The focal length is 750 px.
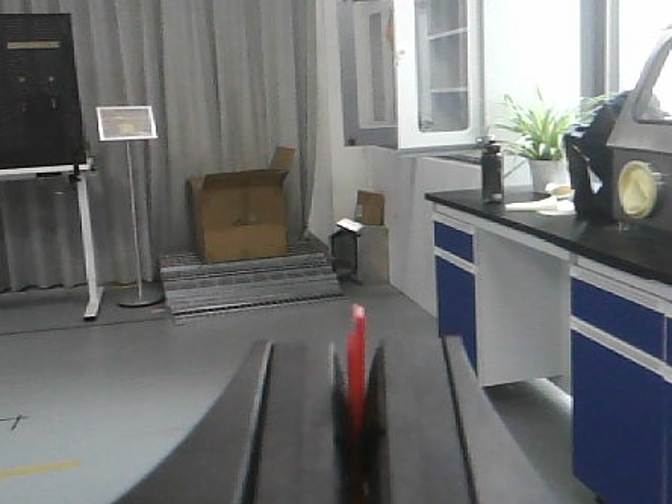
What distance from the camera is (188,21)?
4.598 metres

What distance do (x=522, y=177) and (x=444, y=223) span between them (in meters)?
0.374

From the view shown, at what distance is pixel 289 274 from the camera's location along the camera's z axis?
429.7cm

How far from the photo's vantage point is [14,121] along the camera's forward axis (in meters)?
3.823

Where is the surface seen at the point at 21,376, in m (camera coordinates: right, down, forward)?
(-1.342, 0.527, 3.289)

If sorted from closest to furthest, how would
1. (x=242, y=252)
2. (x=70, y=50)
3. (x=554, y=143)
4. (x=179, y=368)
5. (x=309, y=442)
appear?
(x=309, y=442), (x=554, y=143), (x=179, y=368), (x=70, y=50), (x=242, y=252)

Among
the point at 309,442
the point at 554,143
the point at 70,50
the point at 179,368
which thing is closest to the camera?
the point at 309,442

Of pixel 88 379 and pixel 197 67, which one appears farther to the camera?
pixel 197 67

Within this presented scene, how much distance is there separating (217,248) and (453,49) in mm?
1955

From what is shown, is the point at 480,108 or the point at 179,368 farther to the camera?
the point at 179,368

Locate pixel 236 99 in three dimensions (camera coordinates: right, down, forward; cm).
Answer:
(-64.3, -99.0, 478.1)

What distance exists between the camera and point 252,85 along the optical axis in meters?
4.784

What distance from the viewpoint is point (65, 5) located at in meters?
4.382

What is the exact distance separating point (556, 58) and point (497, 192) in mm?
811

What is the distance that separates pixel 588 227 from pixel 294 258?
250.8 cm

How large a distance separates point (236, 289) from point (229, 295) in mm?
52

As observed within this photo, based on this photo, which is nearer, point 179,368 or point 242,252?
point 179,368

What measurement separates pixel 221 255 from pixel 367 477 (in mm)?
4291

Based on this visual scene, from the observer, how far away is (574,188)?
229.2 centimetres

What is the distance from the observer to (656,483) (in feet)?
5.763

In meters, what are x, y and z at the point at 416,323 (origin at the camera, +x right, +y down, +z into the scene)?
(0.403, 0.353, 3.730)

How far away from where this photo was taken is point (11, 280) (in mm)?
4578

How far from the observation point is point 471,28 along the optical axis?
2938mm
